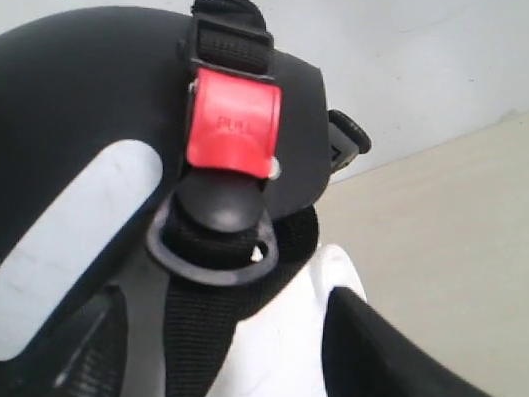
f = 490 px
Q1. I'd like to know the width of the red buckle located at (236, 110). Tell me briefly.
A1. It's about 2.1 centimeters across.

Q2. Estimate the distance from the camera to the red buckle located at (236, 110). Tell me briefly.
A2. Roughly 12.0 centimeters from the viewpoint.

